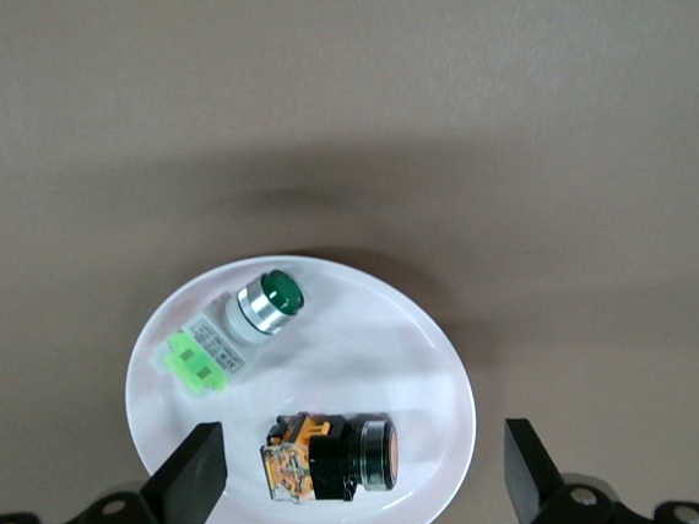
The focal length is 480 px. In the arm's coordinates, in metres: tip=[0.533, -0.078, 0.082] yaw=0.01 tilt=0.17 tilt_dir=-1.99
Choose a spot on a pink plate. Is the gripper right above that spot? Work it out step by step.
Pink plate: at (429, 328)
Going straight down, the gripper lands at: (384, 327)
Gap right in the image ≈ 0.024 m
Gap up in the image ≈ 0.004 m
Image right, in the arm's axes = (cos(yaw), sin(yaw)) = (cos(0.01), sin(0.01)) = (1.000, 0.010)
Image up, in the arm's axes = (-sin(yaw), cos(yaw)) = (-0.010, 1.000)
Move = gap right × image right + gap up × image up = 0.024 × (1.000, 0.010) + 0.004 × (-0.010, 1.000) = (0.024, 0.004) m
Target = tip + move = (0.533, -0.078) + (0.024, 0.004) = (0.557, -0.074) m
Distance to move = √(0.024² + 0.004²) = 0.024 m
Lined up (within 0.02 m)? 0.024 ≥ 0.02, so no
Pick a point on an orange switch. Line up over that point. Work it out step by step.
Orange switch: at (330, 455)
Going straight down, the gripper lands at: (384, 327)
Gap right in the image ≈ -0.026 m
Gap up in the image ≈ -0.060 m
Image right, in the arm's axes = (cos(yaw), sin(yaw)) = (cos(0.01), sin(0.01)) = (1.000, 0.010)
Image up, in the arm's axes = (-sin(yaw), cos(yaw)) = (-0.010, 1.000)
Move = gap right × image right + gap up × image up = -0.026 × (1.000, 0.010) + (-0.060) × (-0.010, 1.000) = (-0.025, -0.060) m
Target = tip + move = (0.533, -0.078) + (-0.025, -0.060) = (0.508, -0.138) m
Distance to move = √((-0.025)² + (-0.060)²) = 0.065 m
Lined up before moving (within 0.02 m)? 0.065 ≥ 0.02, so no
